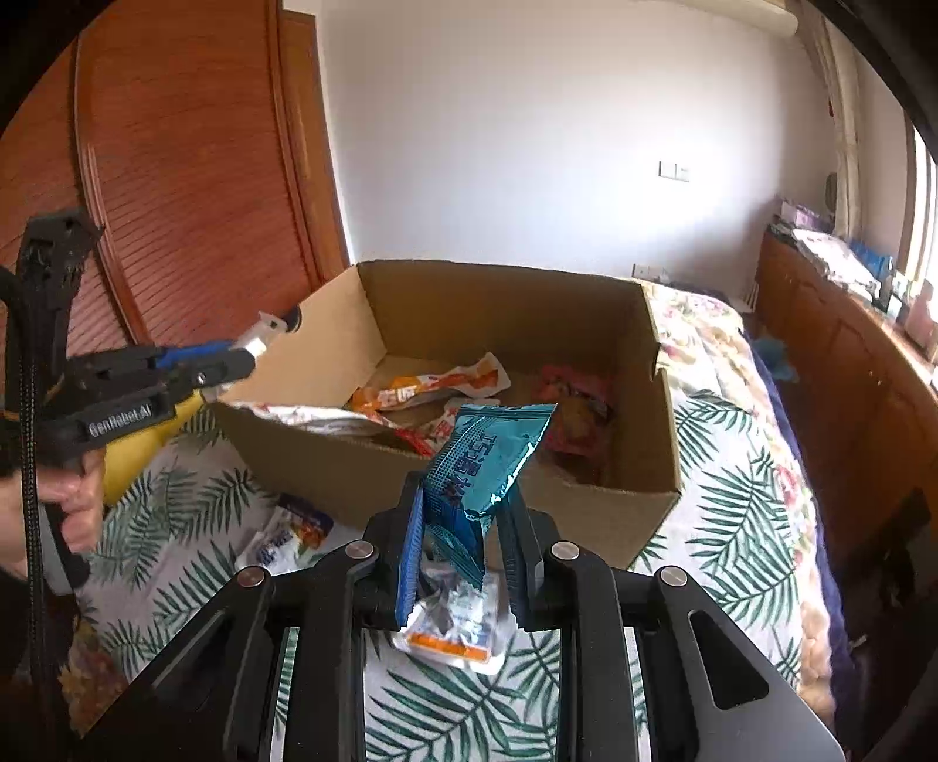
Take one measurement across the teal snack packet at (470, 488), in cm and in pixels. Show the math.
Real size ≈ 5.5 cm
Edge pixels: (442, 557), (504, 406)
Size in pixels = √((504 - 442)² + (557 - 406)²) = 163 px
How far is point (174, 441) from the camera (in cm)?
34.0
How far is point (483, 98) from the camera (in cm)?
137.4
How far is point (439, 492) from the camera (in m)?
0.106
